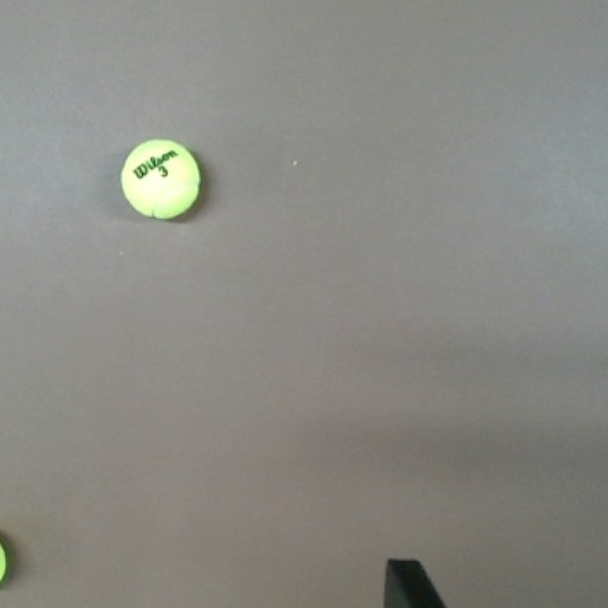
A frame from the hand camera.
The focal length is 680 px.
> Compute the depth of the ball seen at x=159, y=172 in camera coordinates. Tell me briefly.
From where the picture was taken, the ball seen at x=159, y=172 is about 0.58m away.
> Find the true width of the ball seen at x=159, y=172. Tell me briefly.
The width across the ball seen at x=159, y=172 works out to 0.07m.
